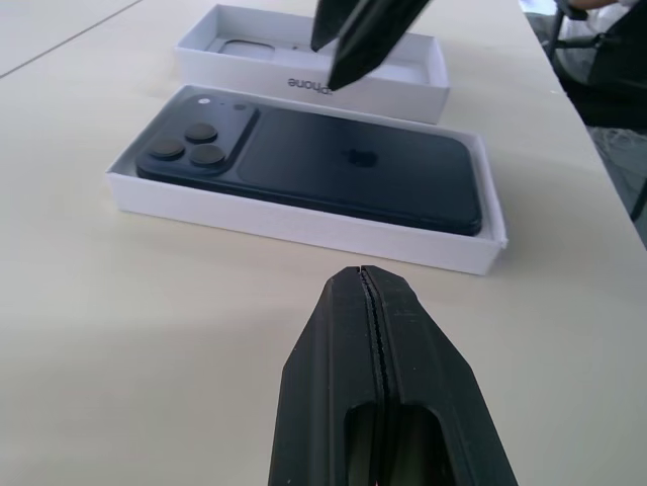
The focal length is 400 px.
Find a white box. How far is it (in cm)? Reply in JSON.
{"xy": [205, 203], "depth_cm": 16.8}
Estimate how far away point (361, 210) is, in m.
0.17
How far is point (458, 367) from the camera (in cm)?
6.5
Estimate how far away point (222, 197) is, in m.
0.16
